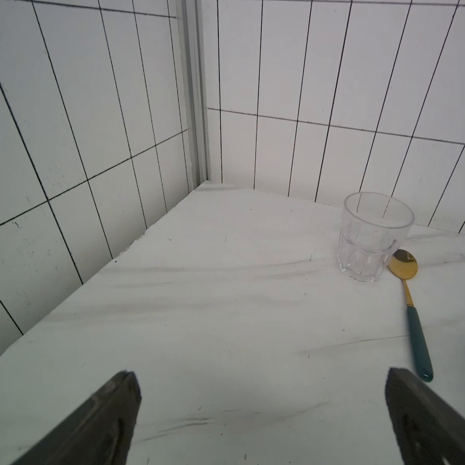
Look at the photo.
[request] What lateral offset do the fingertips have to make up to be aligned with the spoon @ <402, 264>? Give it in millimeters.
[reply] right: 203
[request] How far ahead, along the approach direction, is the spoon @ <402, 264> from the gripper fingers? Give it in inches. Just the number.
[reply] 9.5
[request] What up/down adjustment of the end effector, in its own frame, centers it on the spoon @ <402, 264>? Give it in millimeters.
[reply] down: 114
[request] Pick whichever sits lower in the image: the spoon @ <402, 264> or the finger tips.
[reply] the finger tips
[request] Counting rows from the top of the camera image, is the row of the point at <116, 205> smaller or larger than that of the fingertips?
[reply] smaller
